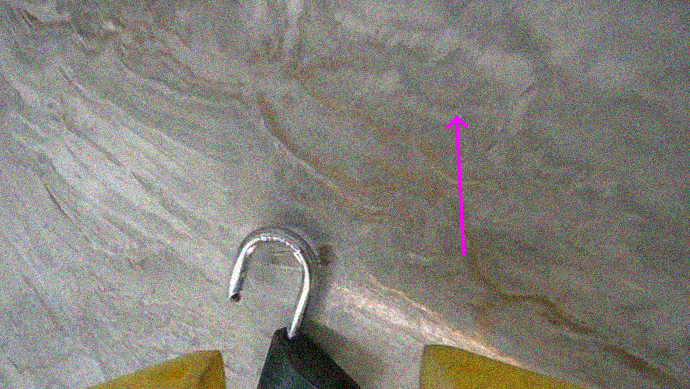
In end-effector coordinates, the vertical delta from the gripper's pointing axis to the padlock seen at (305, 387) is 2.7 cm down.
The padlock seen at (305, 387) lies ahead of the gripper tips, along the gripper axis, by 2.1 cm.
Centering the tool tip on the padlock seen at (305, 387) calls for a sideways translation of 0.4 cm left.
